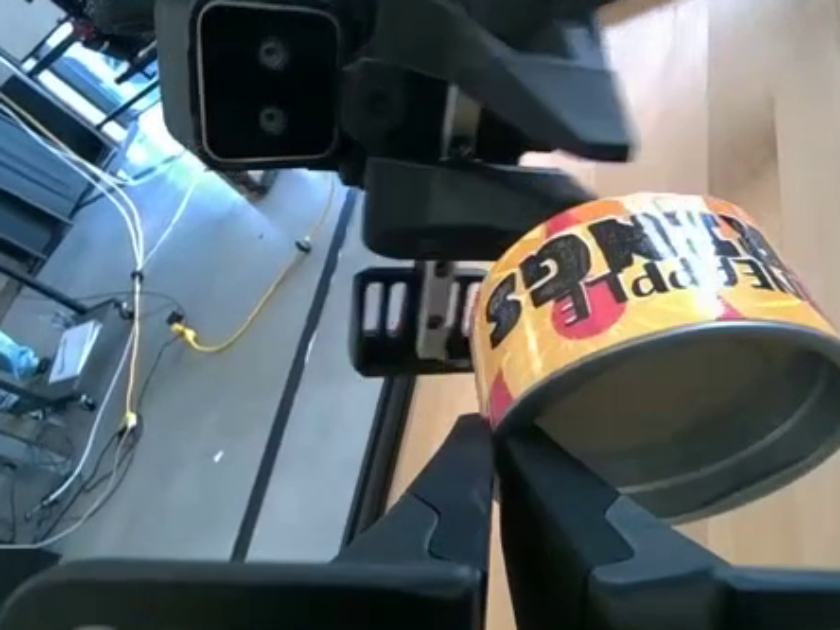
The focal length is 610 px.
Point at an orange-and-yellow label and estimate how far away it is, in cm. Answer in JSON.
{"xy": [646, 263], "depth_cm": 10.1}
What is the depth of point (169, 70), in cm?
18.1
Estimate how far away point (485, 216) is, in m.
0.173
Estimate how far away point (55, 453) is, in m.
2.862
